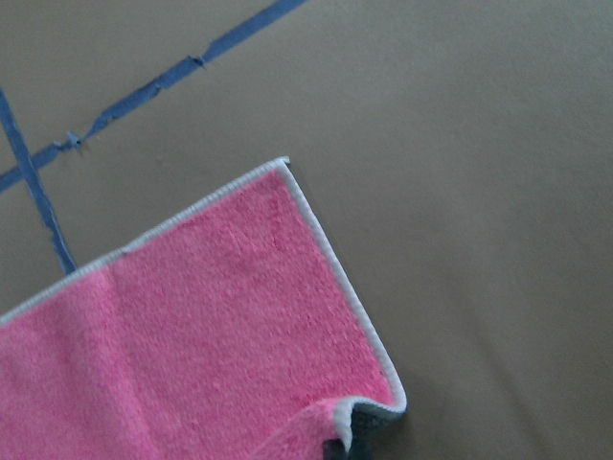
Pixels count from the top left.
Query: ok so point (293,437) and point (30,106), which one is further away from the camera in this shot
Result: Point (30,106)
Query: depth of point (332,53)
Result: Around 252 mm
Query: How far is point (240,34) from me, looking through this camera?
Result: Around 263 mm
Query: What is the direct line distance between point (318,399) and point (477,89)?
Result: Around 186 mm
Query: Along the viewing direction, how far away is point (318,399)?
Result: Around 236 mm
